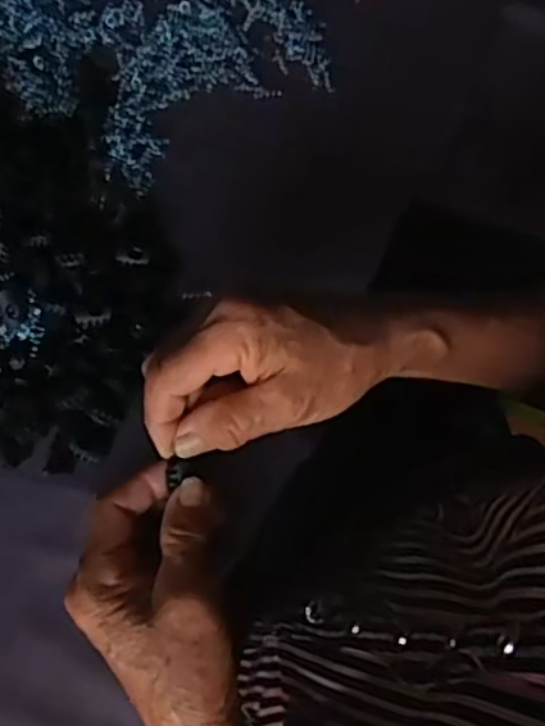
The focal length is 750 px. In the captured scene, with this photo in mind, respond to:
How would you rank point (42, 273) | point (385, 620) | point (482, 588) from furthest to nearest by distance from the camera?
point (42, 273) → point (385, 620) → point (482, 588)

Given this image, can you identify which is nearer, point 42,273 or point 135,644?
point 135,644

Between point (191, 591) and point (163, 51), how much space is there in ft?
1.25

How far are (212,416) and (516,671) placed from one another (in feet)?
0.48

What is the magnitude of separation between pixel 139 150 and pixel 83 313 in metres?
0.13

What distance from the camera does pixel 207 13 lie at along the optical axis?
53.9cm

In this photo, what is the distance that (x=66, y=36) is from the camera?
51.2cm

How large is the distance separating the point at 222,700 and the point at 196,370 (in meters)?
0.13

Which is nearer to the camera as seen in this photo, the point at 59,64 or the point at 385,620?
the point at 385,620

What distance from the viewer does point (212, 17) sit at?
0.54m

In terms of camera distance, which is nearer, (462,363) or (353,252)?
(462,363)

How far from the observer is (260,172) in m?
0.49

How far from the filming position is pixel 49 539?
38.0 cm

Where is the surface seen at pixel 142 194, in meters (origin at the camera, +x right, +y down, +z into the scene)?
(-0.084, -0.108, 0.470)

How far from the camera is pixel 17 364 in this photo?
1.303 feet

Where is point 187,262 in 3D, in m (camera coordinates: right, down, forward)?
(-0.054, -0.062, 0.454)

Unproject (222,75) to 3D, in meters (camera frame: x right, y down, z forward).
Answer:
(-0.038, -0.202, 0.523)

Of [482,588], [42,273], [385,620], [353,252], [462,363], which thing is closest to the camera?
[482,588]

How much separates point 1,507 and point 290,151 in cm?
29.1

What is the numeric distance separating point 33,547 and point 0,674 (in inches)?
2.46

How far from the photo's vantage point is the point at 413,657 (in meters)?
0.30

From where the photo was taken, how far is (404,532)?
0.38 m

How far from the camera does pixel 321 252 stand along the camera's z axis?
466 millimetres
